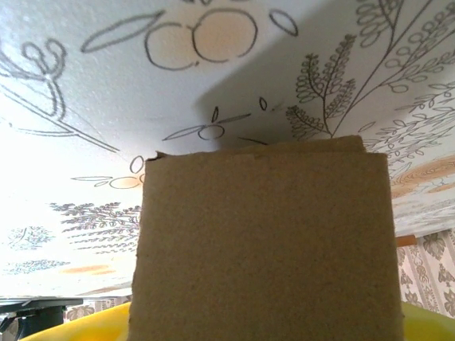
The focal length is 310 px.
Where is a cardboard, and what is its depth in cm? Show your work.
Position in the image: (266, 282)
Opposite edges: (137, 261), (395, 259)
Size in pixels = sqrt((395 - 137)^2 + (261 - 259)^2) = 258 px
True size ≈ 4.8 cm
Depth = focal length * true size / size in pixels = 310 * 4.8 / 258 = 5.8 cm
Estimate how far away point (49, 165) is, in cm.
7.5
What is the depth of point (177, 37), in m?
0.046
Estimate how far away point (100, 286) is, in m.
0.406
